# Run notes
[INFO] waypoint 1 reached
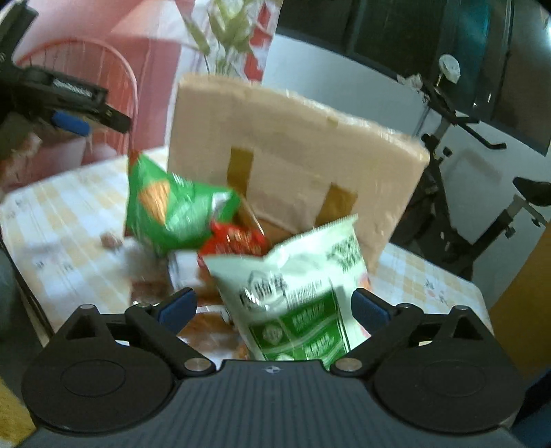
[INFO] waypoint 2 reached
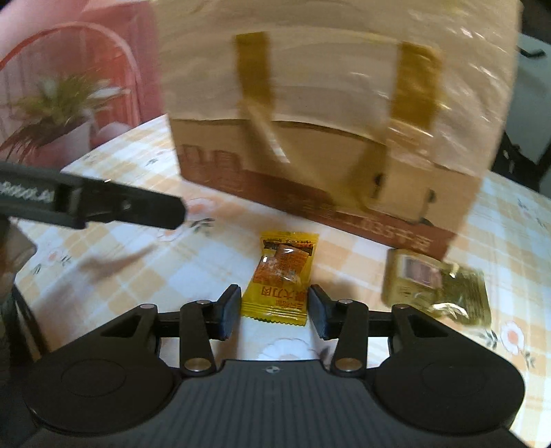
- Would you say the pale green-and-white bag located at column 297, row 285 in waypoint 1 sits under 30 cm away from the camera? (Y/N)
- Y
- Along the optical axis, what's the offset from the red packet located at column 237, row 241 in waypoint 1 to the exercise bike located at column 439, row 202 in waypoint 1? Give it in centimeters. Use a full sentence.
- The depth of the exercise bike located at column 439, row 202 in waypoint 1 exceeds that of the red packet located at column 237, row 241 in waypoint 1 by 82.4 cm.
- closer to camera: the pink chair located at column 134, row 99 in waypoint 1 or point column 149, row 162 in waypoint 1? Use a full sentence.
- When the pink chair located at column 134, row 99 in waypoint 1 and point column 149, row 162 in waypoint 1 are compared by distance to the camera, the closer is point column 149, row 162 in waypoint 1.
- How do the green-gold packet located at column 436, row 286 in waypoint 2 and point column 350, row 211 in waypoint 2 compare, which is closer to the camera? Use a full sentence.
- Between the green-gold packet located at column 436, row 286 in waypoint 2 and point column 350, row 211 in waypoint 2, the one more in the foreground is the green-gold packet located at column 436, row 286 in waypoint 2.
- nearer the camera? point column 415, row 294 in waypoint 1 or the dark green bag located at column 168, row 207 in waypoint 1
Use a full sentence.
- Of the two, point column 415, row 294 in waypoint 1 and the dark green bag located at column 168, row 207 in waypoint 1, the one nearest the camera is the dark green bag located at column 168, row 207 in waypoint 1.
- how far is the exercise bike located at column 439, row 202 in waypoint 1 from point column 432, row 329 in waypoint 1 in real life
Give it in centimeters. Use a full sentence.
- Measured in 3D, the distance from point column 432, row 329 in waypoint 1 to the exercise bike located at column 439, row 202 in waypoint 1 is 128.6 cm.
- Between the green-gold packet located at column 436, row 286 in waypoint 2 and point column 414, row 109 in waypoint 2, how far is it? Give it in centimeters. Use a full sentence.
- The direct distance between point column 414, row 109 in waypoint 2 and the green-gold packet located at column 436, row 286 in waypoint 2 works out to 12.6 cm.
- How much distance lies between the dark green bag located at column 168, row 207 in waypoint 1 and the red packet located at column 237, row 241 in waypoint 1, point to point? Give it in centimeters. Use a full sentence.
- The dark green bag located at column 168, row 207 in waypoint 1 and the red packet located at column 237, row 241 in waypoint 1 are 7.8 cm apart.
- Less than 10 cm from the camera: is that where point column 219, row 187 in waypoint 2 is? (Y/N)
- N
